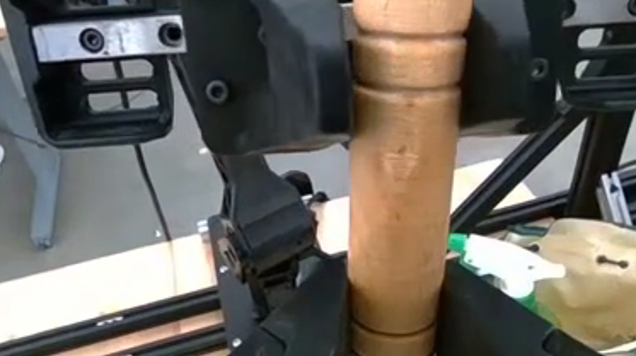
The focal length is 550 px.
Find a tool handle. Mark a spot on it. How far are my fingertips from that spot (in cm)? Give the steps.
Where the fingertips would meet: at (393, 290), depth ≈ 11.0 cm
Tool handle: at (415, 121), depth ≈ 8.0 cm
Forward = object depth - fingertip depth = 8.0 - 11.0 = -3.0 cm
Right of the fingertips ≈ 0.0 cm
Down from the fingertips ≈ -3.0 cm
Distance = √(forward² + right² + down²) = √((-3.0)² + 0.0² + (-3.0)²) = 4.2 cm
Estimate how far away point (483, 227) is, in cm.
63.8
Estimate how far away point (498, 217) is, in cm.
65.4
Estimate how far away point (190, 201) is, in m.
2.069
